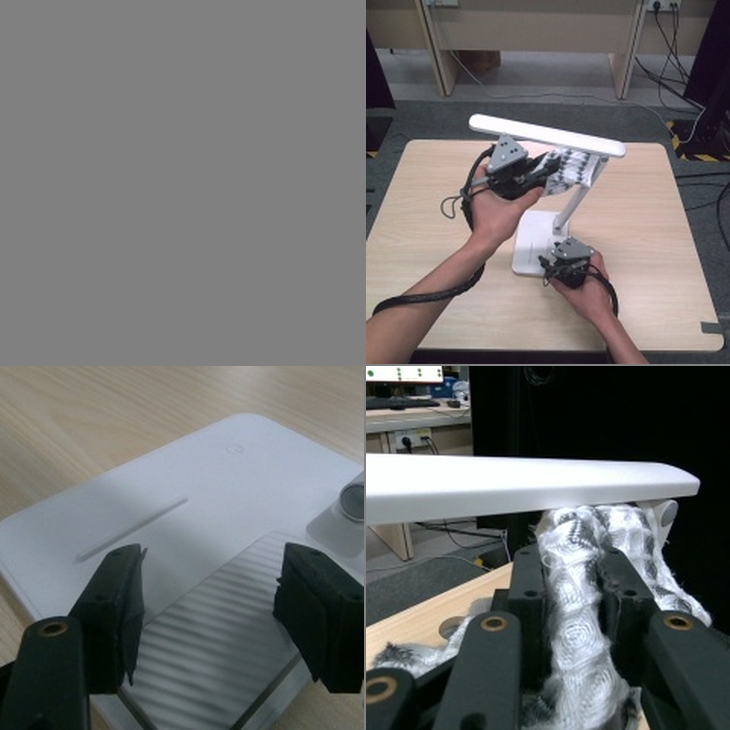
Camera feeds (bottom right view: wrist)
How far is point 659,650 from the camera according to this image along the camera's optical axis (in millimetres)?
66

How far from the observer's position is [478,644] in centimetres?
6.3

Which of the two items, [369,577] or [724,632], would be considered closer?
[724,632]

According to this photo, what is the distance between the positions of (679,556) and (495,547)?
109.0 centimetres

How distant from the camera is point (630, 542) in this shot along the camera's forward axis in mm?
118

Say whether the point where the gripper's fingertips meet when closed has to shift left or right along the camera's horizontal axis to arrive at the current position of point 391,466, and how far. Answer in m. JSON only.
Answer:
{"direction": "left", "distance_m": 0.050}

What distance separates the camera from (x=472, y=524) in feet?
6.895

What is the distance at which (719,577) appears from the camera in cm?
101.5

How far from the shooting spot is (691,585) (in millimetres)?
1089

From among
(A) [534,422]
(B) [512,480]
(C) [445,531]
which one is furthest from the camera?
(C) [445,531]

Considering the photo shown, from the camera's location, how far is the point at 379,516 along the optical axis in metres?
0.077

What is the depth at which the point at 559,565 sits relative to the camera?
0.307ft

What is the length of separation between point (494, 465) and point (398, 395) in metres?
1.959

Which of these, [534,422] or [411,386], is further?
[411,386]

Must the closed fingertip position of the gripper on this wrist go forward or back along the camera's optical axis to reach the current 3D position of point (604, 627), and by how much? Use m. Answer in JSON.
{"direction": "back", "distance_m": 0.026}

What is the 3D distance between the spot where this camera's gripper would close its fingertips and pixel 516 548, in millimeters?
1584

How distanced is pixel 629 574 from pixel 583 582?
0.49 inches

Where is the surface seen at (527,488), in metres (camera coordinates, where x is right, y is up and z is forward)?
(-0.006, 0.019, 0.102)

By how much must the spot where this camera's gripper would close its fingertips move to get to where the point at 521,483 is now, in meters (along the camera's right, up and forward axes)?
(-0.016, 0.026, -0.011)

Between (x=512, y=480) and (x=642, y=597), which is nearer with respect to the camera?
(x=642, y=597)

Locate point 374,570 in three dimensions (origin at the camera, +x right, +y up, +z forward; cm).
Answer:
(-88.3, -11.2, 164.4)

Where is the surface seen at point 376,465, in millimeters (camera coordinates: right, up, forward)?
(-45, 22, 85)

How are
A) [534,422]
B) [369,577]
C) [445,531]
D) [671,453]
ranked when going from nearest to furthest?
1. [671,453]
2. [534,422]
3. [369,577]
4. [445,531]

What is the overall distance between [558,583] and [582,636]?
0.016 m

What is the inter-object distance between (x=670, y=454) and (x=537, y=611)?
1060mm

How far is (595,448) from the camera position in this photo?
120.1cm

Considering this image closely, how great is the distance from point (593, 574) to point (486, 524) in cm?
166.2
